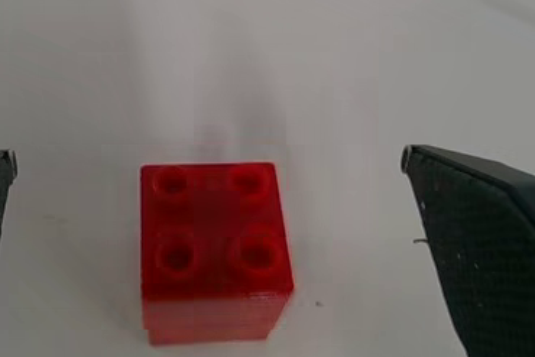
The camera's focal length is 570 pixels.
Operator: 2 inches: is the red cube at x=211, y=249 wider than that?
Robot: No.
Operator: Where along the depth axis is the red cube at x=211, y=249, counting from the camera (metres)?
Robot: Roughly 0.116 metres from the viewpoint.
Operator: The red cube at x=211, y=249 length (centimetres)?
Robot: Probably 4.3 centimetres.
